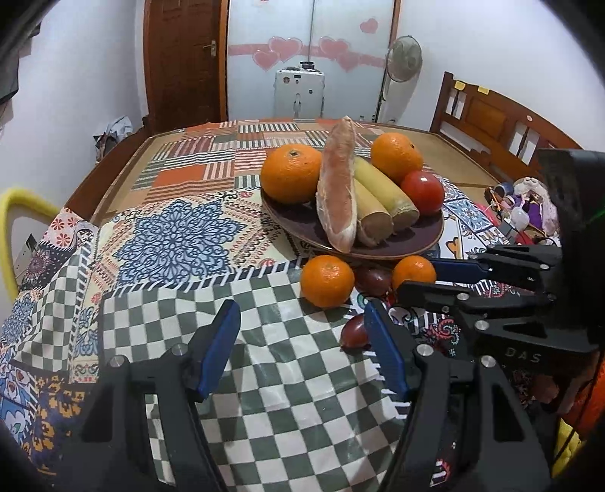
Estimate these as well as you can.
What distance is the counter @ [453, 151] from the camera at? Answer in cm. about 115.8 cm
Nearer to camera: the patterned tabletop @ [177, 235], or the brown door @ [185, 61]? the patterned tabletop
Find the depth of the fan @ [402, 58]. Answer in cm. about 118.4 cm
